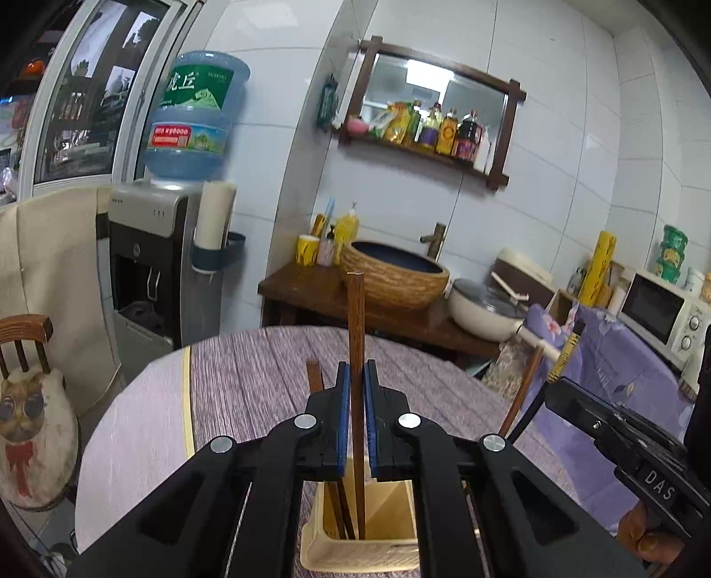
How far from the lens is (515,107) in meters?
0.826

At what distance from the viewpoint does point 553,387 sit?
0.118 m

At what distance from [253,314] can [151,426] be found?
660 millimetres

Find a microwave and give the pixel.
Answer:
(658,311)

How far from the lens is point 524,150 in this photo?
3.023 feet

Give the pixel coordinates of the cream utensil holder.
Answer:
[382, 549]

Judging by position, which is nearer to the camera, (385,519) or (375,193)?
(385,519)

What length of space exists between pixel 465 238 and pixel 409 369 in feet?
2.515

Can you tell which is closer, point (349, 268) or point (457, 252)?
point (349, 268)

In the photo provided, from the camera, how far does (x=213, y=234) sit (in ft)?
1.948

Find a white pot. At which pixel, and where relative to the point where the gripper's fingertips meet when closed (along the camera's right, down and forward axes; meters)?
[485,311], offset (0.376, 0.004, 0.606)

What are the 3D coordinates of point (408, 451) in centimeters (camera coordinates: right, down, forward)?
(1.4, 4.3, 6.7)

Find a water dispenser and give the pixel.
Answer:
(156, 262)

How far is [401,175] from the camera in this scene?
3.425ft

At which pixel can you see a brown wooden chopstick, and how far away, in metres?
(357,320), 0.117 metres

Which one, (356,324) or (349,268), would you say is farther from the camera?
(349,268)

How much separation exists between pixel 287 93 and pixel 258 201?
35.3 centimetres

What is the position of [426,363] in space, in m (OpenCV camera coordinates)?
(0.162, 0.149, 0.604)

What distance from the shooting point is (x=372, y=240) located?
1058mm

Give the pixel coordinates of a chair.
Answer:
[27,329]

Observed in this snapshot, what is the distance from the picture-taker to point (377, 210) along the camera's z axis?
110.4cm

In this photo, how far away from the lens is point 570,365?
75.1 cm

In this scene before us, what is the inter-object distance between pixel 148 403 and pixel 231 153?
74.6cm
